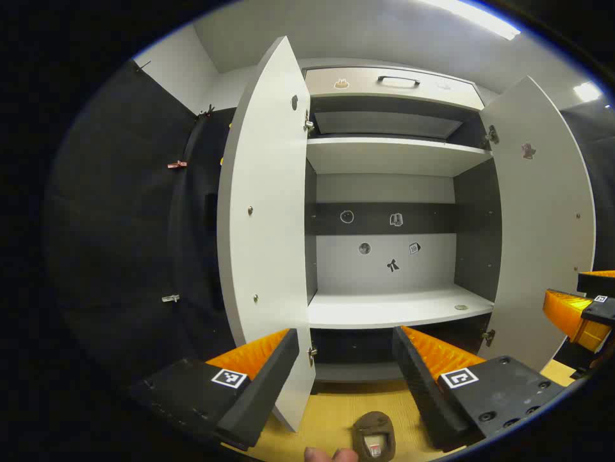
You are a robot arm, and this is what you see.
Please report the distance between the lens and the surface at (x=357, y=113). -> 19.8in
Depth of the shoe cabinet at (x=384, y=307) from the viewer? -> 17.5in
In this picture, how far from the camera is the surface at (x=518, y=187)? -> 9.7in
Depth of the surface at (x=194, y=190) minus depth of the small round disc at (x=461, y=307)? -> 21.2in
